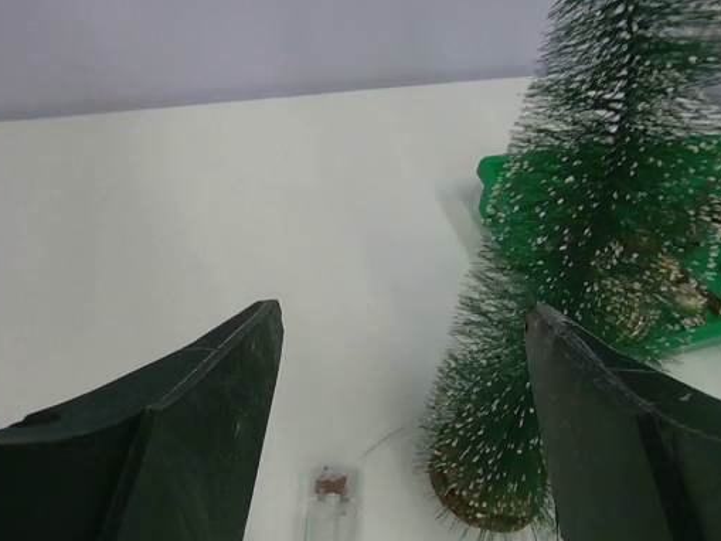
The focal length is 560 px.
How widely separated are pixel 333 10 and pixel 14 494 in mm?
657

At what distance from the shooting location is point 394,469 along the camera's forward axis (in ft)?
1.342

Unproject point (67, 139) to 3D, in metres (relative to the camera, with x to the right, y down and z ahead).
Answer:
(-0.305, -0.137, 0.588)

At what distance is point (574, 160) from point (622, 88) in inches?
1.29

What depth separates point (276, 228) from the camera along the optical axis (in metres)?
0.545

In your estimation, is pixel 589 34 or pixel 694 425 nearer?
pixel 694 425

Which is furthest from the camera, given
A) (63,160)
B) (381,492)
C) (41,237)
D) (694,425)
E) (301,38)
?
(301,38)

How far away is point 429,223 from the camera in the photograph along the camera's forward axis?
1.883ft

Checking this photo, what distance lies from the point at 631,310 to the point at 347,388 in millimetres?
256

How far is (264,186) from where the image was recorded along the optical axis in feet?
1.900

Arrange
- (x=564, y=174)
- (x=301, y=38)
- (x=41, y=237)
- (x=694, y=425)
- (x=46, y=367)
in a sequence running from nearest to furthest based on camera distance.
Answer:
(x=694, y=425) → (x=564, y=174) → (x=46, y=367) → (x=41, y=237) → (x=301, y=38)

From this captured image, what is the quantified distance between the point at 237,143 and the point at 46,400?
12.66 inches

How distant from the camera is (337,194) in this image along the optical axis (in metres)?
0.584

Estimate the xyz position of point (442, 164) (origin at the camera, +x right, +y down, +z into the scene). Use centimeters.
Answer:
(9.6, -12.3, 63.7)

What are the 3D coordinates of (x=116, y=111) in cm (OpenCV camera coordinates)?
(-27.7, -18.2, 63.8)

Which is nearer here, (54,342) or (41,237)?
(54,342)

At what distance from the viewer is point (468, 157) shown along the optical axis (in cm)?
65.0

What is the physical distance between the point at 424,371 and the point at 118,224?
0.311 metres

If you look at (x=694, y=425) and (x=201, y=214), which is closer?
(x=694, y=425)

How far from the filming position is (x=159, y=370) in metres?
0.099

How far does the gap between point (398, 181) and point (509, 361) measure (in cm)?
36.7

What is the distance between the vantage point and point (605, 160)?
0.215m

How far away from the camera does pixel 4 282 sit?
1.549 feet
